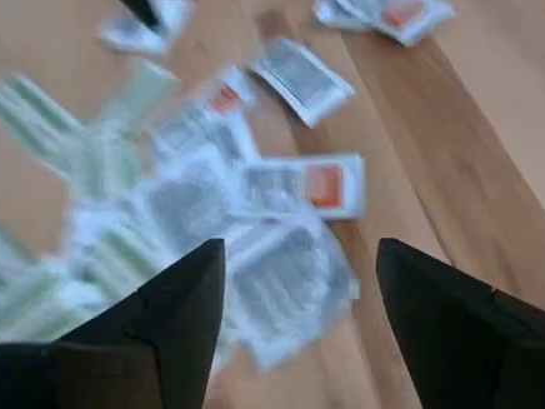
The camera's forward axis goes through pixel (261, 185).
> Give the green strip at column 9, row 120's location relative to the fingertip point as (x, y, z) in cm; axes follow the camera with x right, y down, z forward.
(-18.4, -6.1, 16.1)
